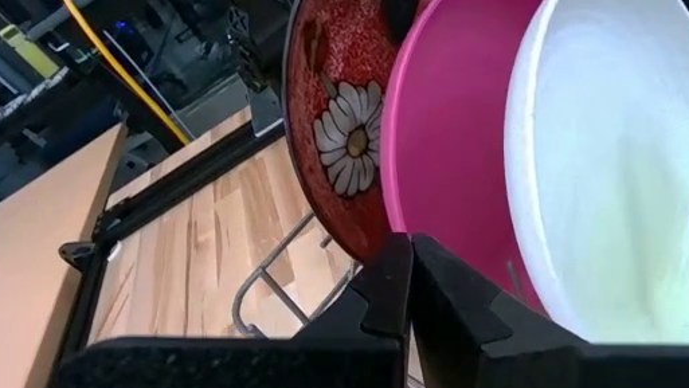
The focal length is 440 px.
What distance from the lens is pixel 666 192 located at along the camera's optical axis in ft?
0.748

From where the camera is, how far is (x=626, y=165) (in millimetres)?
215

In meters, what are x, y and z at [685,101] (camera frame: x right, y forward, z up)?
(0.185, 0.227, 0.050)

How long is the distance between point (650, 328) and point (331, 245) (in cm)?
29.0

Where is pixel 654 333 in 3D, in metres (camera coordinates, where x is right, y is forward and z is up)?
(0.149, 0.204, -0.067)

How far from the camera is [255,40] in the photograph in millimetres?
550

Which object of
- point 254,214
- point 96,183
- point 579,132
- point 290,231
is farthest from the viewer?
point 96,183

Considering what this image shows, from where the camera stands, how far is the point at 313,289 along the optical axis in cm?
41.4

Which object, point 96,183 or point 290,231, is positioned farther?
point 96,183

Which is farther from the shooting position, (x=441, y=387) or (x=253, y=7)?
(x=253, y=7)

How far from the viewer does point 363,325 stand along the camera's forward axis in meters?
0.063

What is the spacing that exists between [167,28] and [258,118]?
3.275 meters

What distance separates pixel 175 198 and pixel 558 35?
2.012 ft

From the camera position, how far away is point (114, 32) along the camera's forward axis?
897 mm

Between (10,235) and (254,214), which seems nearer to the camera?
(254,214)

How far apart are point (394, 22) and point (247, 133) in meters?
0.486

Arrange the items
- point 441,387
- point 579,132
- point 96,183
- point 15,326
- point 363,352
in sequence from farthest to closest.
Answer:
1. point 96,183
2. point 15,326
3. point 579,132
4. point 441,387
5. point 363,352

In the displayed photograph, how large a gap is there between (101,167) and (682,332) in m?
1.110

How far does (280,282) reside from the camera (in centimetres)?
44.4

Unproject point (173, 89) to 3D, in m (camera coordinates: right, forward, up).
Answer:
(-1.348, 3.441, 0.830)

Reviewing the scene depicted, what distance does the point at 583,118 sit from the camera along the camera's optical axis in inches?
7.83

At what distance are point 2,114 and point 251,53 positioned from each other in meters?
1.830

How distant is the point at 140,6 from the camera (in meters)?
0.844
